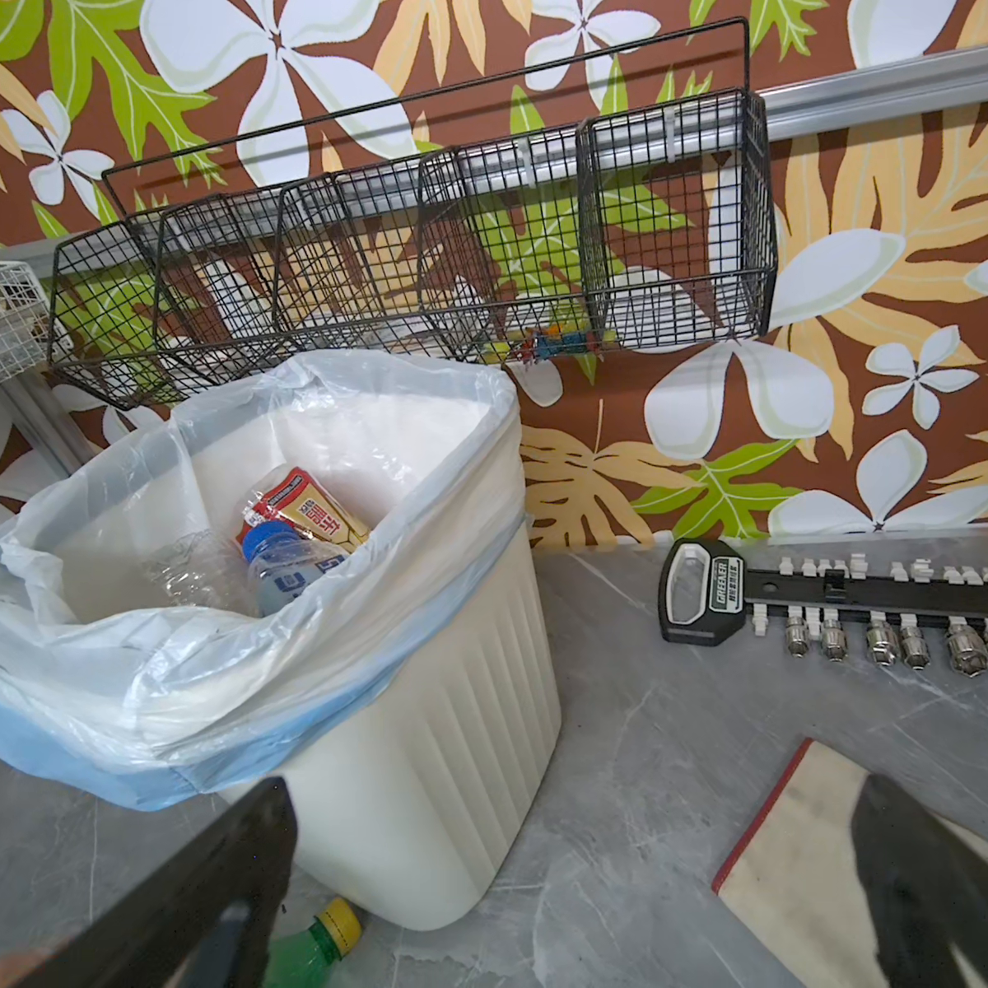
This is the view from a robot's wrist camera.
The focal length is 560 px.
What forward advance puts the fingertips level with the blue cap?
A) 13.2 centimeters B) 25.3 centimeters
Answer: B)
From the jaws, how far left or right is the blue cap?
A) right 19.1 centimeters B) left 19.1 centimeters
Answer: B)
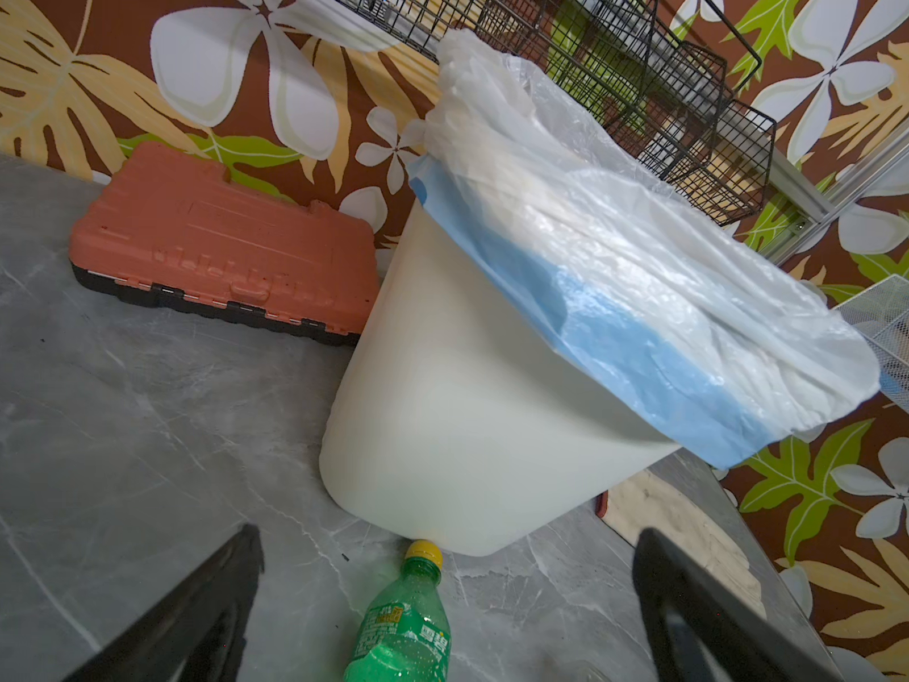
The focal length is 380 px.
What forward advance puts the fingertips level with the green bottle?
A) 1.7 centimeters B) 3.4 centimeters C) 7.1 centimeters D) 14.6 centimeters
Answer: C)
From the jaws, how far left or right is the green bottle?
A) left 2.4 centimeters B) right 2.4 centimeters
Answer: A)
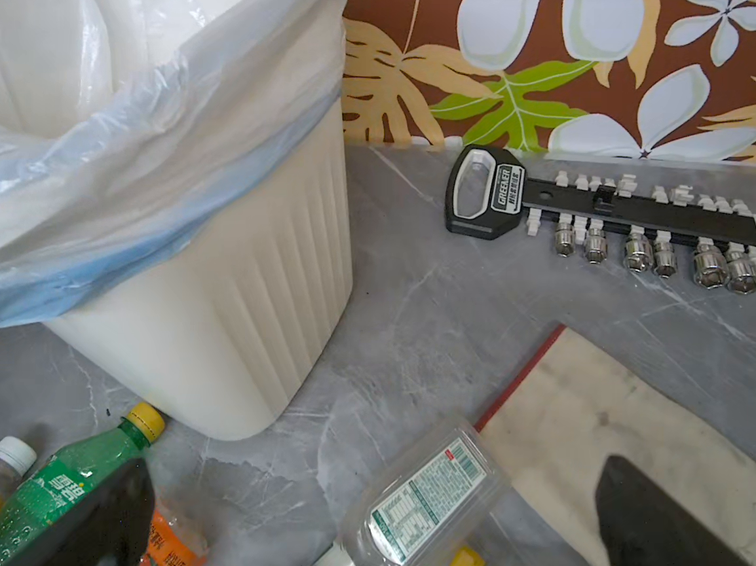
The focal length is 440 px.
What forward advance puts the fingertips level with the green-labelled bottle?
A) 5.0 centimeters B) 14.9 centimeters C) 8.6 centimeters D) 2.9 centimeters
Answer: B)
From the jaws, how far left or right is the green-labelled bottle?
A) left 20.2 centimeters B) right 20.2 centimeters
Answer: A)
